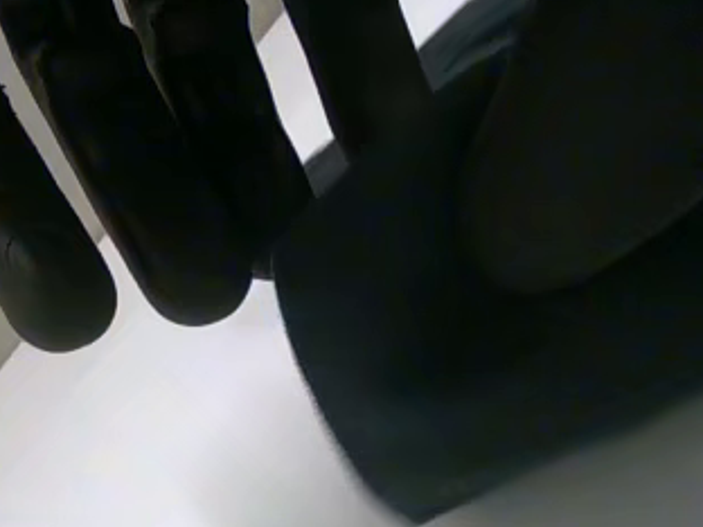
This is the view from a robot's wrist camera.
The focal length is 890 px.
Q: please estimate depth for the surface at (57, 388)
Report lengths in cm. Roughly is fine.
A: 44 centimetres from the camera.
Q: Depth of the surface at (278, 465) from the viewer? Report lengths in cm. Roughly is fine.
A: It's about 25 centimetres away.
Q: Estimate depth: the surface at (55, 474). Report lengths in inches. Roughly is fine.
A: I'd say 14 inches.
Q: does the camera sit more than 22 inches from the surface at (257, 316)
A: Nope
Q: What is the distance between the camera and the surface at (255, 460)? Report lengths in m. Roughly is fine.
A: It's 0.26 metres away.
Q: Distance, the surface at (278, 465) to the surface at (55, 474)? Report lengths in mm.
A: Best guess: 159 millimetres.
